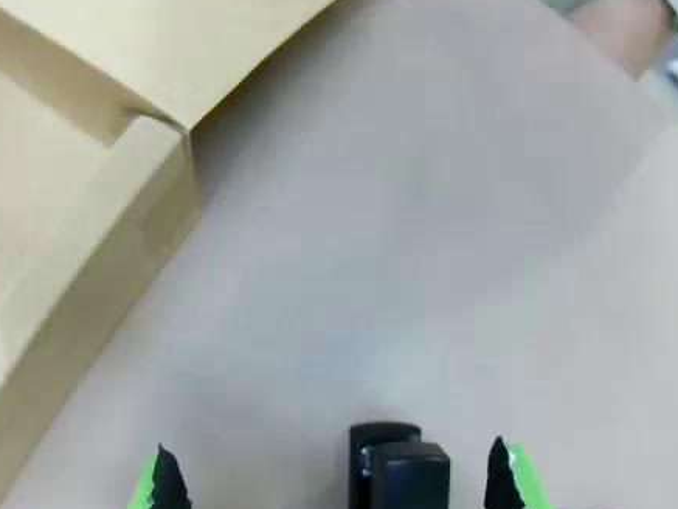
Seen from the camera, the spot at pixel <238, 419> lies at a depth of 9.4in.
The distance from the camera to the spot at pixel <618, 449> is 10.4in.
Measured from the camera, the spot at pixel <546, 388> is 10.4in away.
In camera coordinates, the spot at pixel <300, 388> has a depth of 9.7in.
